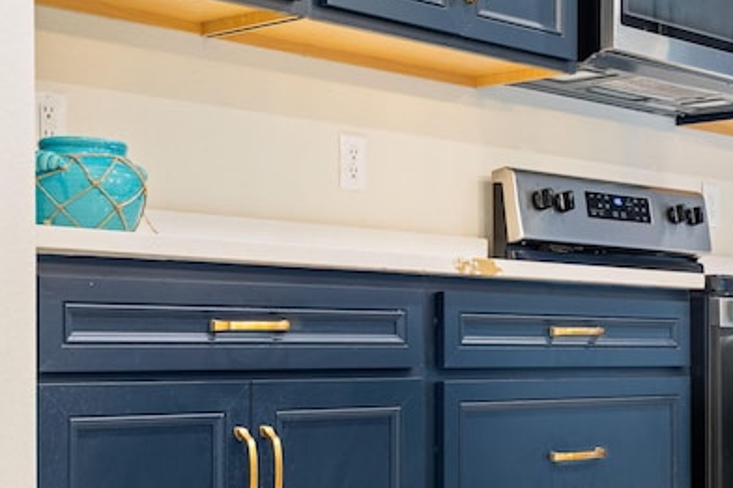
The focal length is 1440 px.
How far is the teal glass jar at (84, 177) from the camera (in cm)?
219.9
